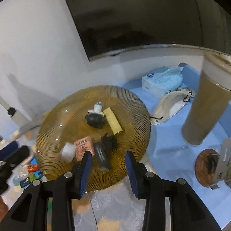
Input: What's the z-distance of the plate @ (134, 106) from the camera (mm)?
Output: 248 millimeters or so.
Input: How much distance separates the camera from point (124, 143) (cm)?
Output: That's 23.5 centimeters.
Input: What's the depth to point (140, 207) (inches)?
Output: It's about 5.8 inches away.
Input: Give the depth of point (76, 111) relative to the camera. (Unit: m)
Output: Point (76, 111) sits about 0.301 meters away.
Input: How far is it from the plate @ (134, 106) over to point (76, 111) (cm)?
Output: Approximately 16.6 centimeters.
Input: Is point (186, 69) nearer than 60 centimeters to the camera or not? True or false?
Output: True.
